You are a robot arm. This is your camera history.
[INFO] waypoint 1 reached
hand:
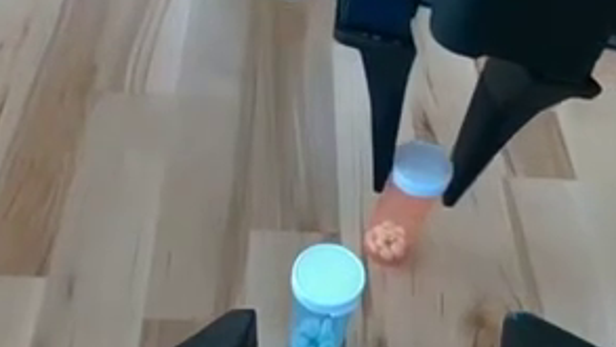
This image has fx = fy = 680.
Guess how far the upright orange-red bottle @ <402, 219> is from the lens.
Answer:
Approximately 30 centimetres
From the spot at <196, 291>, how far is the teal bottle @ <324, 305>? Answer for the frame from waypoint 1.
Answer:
Approximately 8 centimetres
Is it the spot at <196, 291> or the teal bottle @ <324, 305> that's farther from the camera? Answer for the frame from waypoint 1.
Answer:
The spot at <196, 291>
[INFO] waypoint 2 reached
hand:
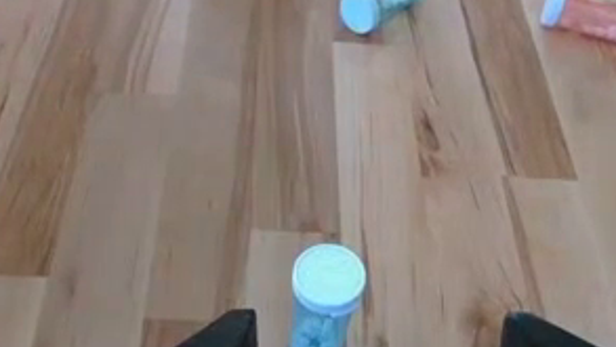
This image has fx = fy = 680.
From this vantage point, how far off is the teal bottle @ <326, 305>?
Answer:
Approximately 23 centimetres
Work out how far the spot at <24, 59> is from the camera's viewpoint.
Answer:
Approximately 38 centimetres
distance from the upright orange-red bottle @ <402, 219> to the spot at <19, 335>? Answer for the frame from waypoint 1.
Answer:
Approximately 17 centimetres
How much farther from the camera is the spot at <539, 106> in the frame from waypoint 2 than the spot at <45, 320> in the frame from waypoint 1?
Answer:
12 centimetres
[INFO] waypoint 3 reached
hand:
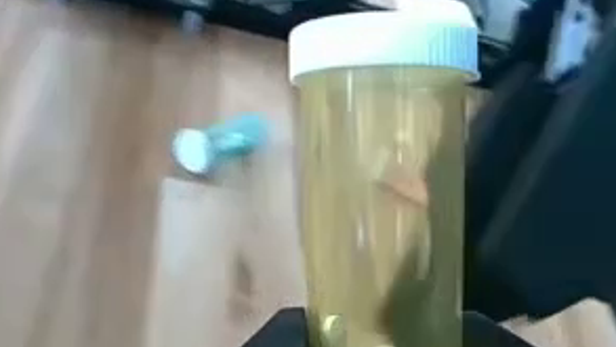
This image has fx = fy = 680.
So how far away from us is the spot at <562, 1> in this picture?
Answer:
Approximately 59 centimetres
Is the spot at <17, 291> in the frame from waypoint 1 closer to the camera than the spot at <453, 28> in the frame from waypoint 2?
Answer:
Yes
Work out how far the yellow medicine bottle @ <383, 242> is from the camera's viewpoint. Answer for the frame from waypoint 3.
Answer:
Approximately 9 centimetres
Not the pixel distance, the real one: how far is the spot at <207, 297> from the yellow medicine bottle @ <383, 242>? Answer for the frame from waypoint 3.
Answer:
Approximately 29 centimetres
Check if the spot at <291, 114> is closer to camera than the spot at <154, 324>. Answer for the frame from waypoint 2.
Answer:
No
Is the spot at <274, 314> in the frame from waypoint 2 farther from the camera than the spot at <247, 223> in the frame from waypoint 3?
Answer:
No
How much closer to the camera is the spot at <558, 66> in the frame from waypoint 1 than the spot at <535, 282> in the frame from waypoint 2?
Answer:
9 centimetres
